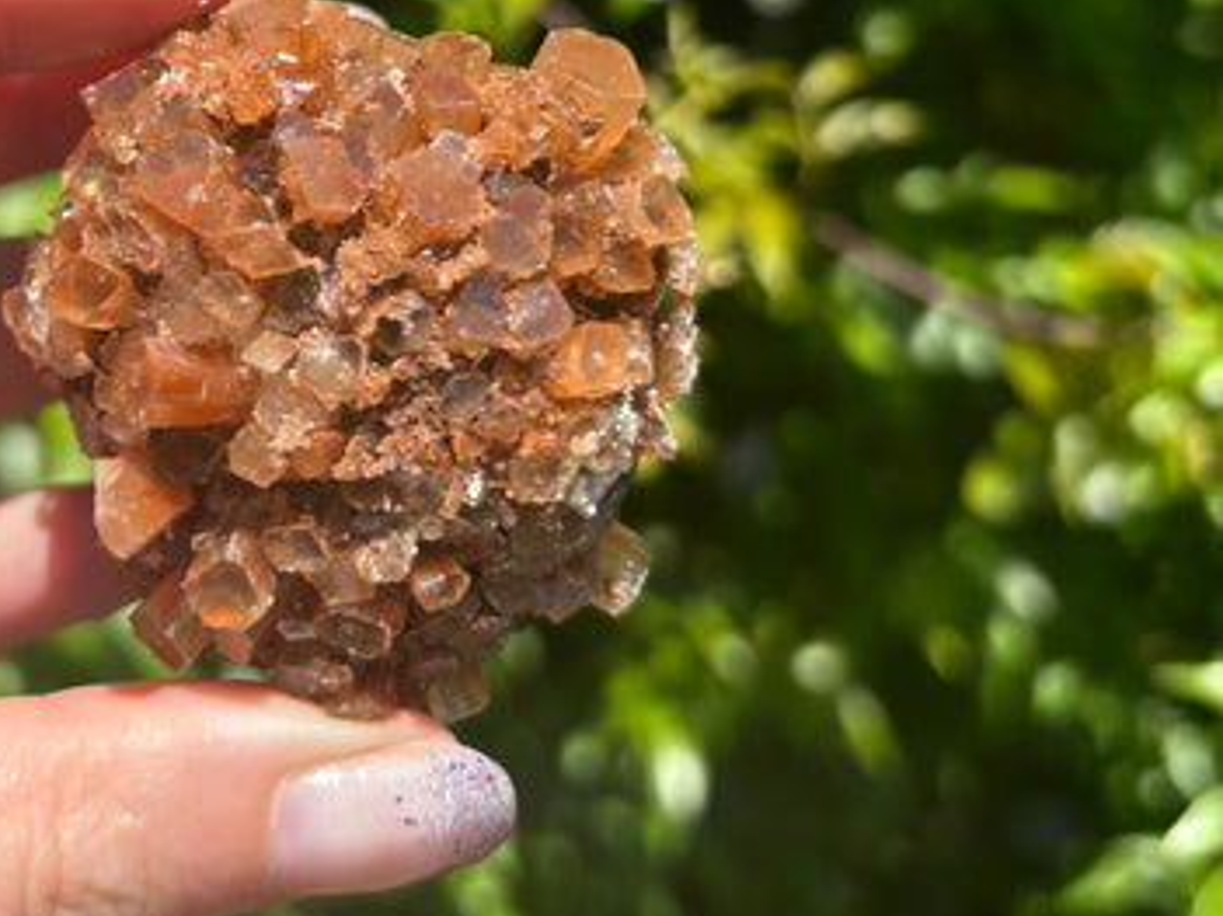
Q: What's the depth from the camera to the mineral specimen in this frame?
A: Roughly 20.4 cm.
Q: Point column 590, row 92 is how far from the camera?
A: Roughly 21.1 cm.
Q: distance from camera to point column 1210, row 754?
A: Roughly 27.4 cm.
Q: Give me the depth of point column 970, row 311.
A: Roughly 26.7 cm.
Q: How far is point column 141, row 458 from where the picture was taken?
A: Roughly 21.2 cm.
